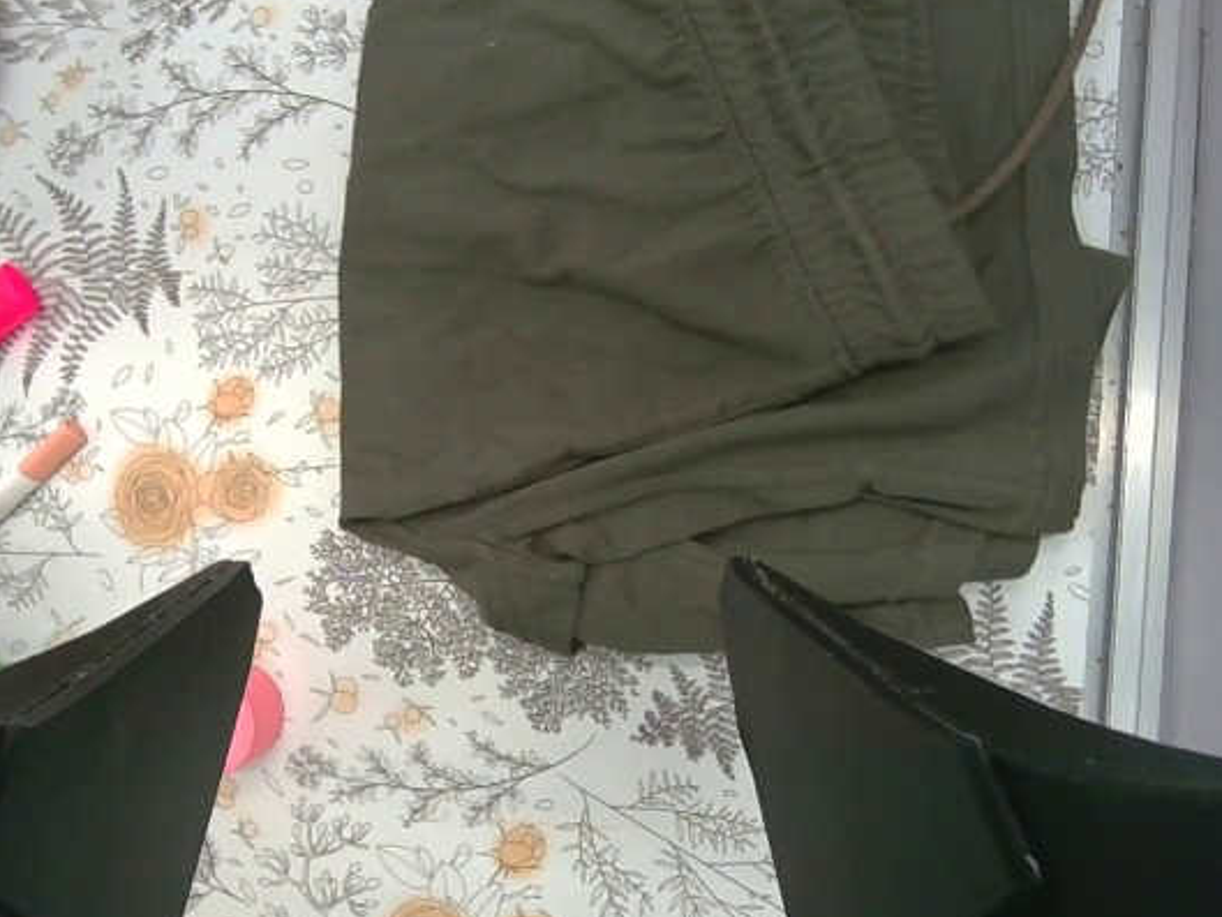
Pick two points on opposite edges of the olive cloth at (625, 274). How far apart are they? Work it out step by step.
Actual size ~ 28.5 cm
Edges: (343, 274), (1126, 274)
Apparent size = 1126 - 343 = 783 px
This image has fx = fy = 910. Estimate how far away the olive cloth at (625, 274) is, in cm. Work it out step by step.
Depth = focal length * actual size / apparent size = 910 * 28.5 / 783 = 33.1 cm
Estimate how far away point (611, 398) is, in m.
0.336
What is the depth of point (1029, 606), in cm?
32.1
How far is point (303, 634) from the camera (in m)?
0.380
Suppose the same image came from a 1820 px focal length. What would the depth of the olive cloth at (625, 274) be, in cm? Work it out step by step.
Depth = focal length * actual size / apparent size = 1820 * 28.5 / 783 = 66.2 cm
